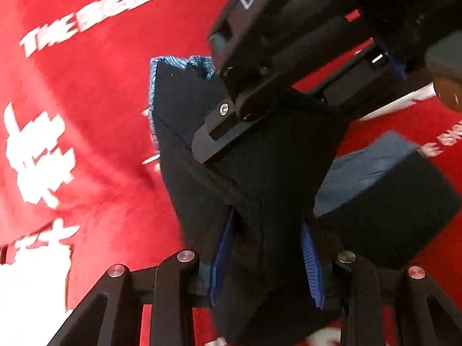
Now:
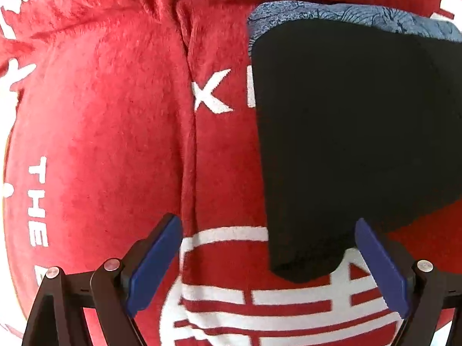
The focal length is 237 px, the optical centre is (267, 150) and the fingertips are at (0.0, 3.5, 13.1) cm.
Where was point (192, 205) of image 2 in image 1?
[211, 322]
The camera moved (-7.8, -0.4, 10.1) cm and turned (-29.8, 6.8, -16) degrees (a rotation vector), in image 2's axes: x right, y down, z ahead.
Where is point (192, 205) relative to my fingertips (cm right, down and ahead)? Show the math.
Same point in image 1: (211, 322)
Lens distortion: too large to triangulate
Depth by eye ≈ 20.9 cm
Right of the camera ≈ -7.0 cm
Down from the camera ≈ 5.2 cm
From the fingertips = (right, down, depth) - fingertips = (-7.0, 5.2, 20.9) - (0.0, 3.5, 13.1) = (-7.0, 1.7, 7.8) cm
Would closing now pinch that exact spot? no
